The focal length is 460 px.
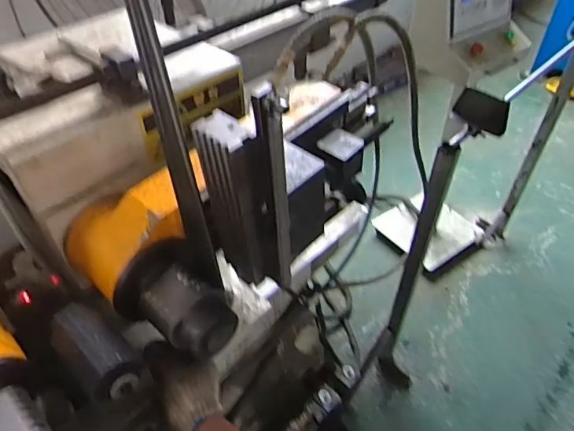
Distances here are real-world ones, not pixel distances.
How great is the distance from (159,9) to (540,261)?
2.033 m

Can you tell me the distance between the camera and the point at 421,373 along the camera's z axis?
175.0 cm

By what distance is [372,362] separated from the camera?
174.8cm

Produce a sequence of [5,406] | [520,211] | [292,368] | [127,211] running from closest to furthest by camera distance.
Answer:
[5,406], [127,211], [292,368], [520,211]

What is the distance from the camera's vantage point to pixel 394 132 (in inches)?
89.79

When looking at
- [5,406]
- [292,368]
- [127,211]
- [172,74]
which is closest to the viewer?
[5,406]

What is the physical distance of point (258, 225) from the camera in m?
0.559

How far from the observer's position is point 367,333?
6.246ft

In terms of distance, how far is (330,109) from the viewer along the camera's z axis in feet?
2.375

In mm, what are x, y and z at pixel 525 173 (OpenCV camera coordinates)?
(1104, -195, 2115)

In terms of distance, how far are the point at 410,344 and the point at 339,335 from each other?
11.10 inches

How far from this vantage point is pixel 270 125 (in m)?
0.438

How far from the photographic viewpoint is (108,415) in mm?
511

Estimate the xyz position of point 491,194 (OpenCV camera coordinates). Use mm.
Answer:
(1129, -115, 2531)

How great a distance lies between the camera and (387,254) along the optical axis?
80.30 inches

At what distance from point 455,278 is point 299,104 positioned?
170.2cm

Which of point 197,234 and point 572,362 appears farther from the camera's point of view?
point 572,362

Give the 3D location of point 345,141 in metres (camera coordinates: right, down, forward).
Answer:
(0.089, -0.113, 0.696)

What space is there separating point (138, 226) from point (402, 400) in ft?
4.691

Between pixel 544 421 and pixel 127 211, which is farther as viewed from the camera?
pixel 544 421

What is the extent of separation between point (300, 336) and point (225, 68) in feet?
3.579

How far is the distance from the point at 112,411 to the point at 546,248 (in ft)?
7.659

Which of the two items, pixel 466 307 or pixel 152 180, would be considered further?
pixel 466 307
